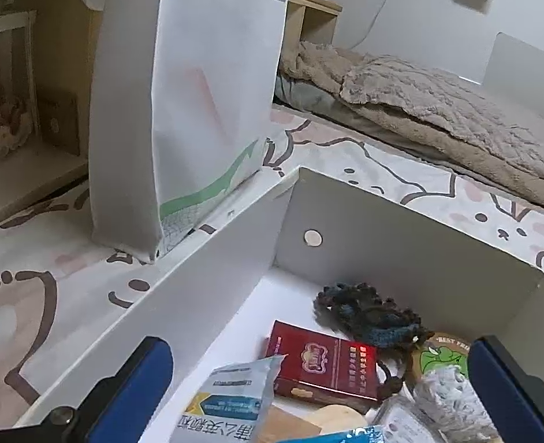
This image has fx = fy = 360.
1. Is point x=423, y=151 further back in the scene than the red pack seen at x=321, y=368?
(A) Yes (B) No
A
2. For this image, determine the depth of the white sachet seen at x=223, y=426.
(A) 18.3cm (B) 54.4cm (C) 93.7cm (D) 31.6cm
A
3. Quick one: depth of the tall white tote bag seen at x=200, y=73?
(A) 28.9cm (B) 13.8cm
A
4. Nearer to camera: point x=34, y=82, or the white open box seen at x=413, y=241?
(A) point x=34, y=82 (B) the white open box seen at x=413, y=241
B
